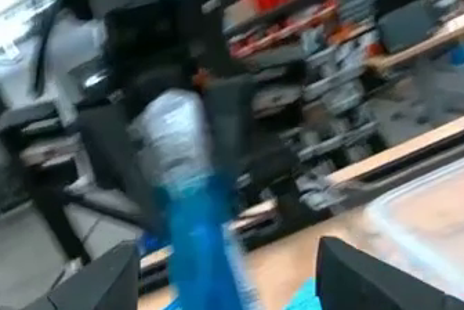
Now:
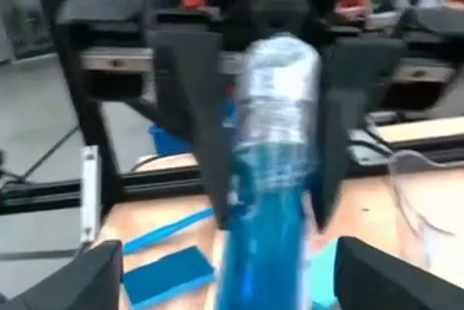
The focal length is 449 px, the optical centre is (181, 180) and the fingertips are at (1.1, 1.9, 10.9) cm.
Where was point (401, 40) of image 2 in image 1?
[250, 77]
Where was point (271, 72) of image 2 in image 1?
[165, 117]
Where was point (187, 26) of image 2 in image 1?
[99, 108]
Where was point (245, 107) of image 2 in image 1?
[152, 147]
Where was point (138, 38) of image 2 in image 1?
[63, 130]
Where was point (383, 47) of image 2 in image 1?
[237, 83]
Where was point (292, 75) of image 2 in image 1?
[181, 114]
